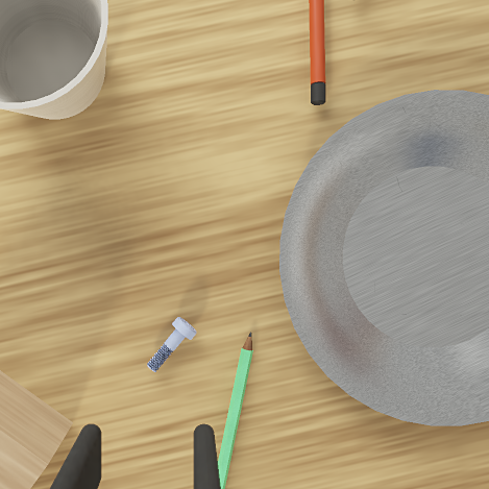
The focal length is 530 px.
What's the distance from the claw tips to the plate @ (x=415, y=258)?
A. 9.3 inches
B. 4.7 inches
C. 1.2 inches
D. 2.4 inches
A
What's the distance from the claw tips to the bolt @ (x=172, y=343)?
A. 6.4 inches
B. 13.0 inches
A
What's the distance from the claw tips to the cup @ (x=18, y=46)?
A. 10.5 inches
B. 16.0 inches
A
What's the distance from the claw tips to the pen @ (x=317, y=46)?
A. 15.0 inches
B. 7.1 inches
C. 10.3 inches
C
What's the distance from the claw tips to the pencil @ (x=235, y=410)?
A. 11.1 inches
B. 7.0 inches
B
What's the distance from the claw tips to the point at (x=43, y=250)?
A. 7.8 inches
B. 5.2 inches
A
